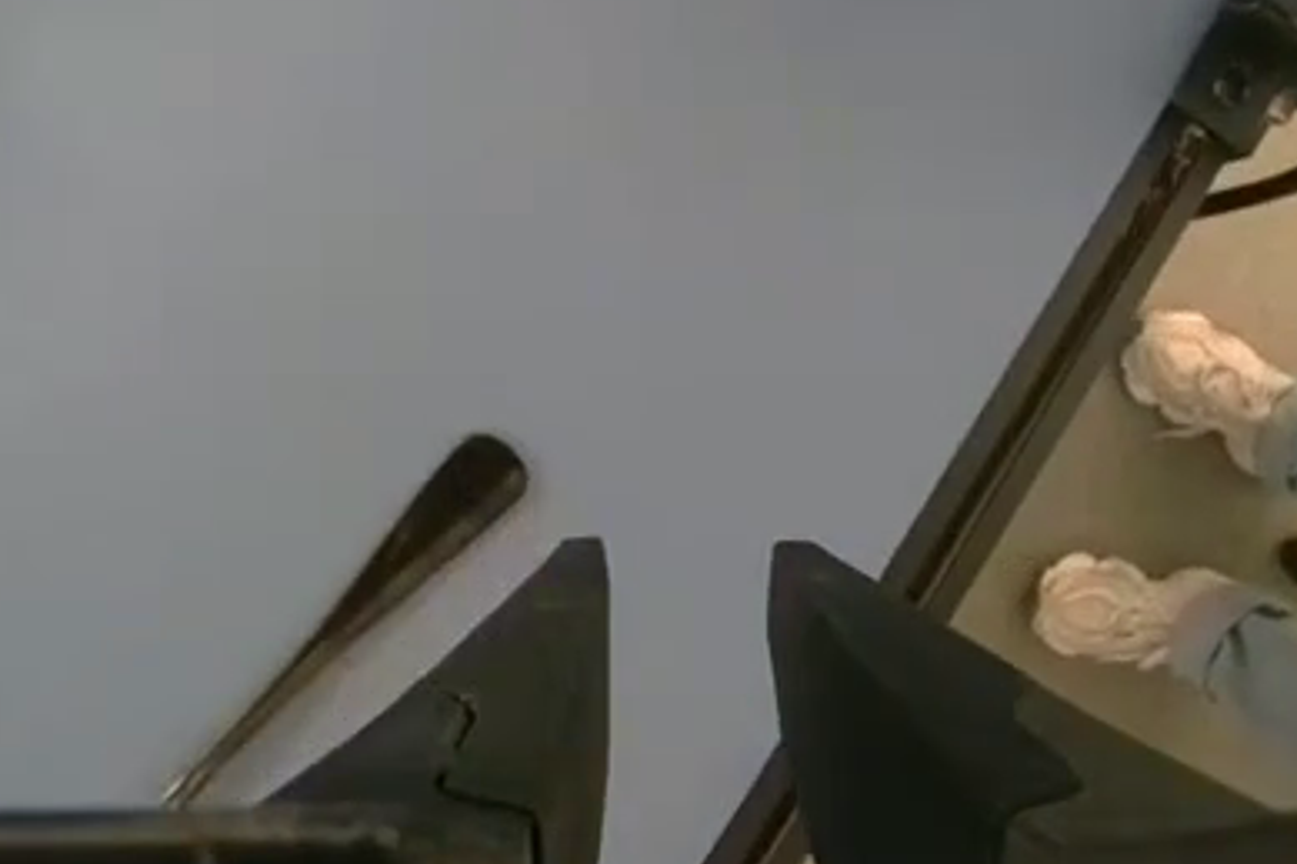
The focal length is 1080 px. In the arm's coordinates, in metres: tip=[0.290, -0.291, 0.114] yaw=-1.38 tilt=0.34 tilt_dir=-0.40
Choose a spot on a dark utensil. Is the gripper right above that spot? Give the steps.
Dark utensil: at (471, 492)
Where the gripper would land: (536, 453)
Error right in the picture ~ -0.013 m
Error up in the picture ~ -0.008 m
Picture right, in the arm's axes = (cos(yaw), sin(yaw)) = (cos(-1.38), sin(-1.38)) = (0.190, -0.982)
Picture up, in the arm's axes = (-sin(yaw), cos(yaw)) = (0.982, 0.190)
Move = error right * picture right + error up * picture up = -0.013 * (0.190, -0.982) + (-0.008) * (0.982, 0.190) = (-0.010, 0.011) m
Goal = tip + move = (0.290, -0.291) + (-0.010, 0.011) = (0.280, -0.280) m
Length of the move = sqrt((-0.010)**2 + 0.011**2) = 0.015 m
Lined up (within 0.02 m)? 0.015 < 0.02, so yes
